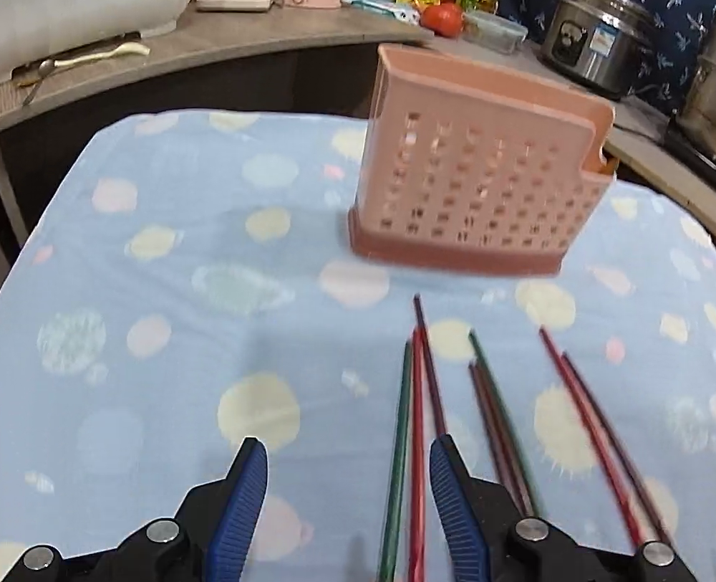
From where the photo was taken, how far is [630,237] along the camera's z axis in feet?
1.38

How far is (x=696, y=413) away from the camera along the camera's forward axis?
0.903 feet

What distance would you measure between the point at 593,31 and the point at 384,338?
94.3cm

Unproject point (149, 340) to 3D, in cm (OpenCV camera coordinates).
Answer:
(-13.1, 2.9, 25.3)

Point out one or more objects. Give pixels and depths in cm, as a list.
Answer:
- pink perforated utensil holder (477, 180): 28.1 cm
- blue dotted cloth (175, 323): 26.4 cm
- chopsticks (415, 482): 21.9 cm

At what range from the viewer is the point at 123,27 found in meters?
0.48

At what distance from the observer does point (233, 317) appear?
274 millimetres

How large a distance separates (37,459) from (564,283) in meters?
0.41

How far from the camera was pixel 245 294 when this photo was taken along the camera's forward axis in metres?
0.29

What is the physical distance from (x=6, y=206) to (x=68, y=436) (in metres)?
0.44

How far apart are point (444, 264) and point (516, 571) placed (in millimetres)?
283

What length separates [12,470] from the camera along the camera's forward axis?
0.18 meters

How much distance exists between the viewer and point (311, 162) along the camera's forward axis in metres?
0.40

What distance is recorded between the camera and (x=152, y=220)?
32.5 cm

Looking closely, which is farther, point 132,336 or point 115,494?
point 132,336

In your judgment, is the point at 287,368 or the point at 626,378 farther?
the point at 626,378

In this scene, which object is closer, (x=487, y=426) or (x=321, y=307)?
(x=487, y=426)

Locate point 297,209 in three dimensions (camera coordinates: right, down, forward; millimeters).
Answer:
(-49, -67, 353)
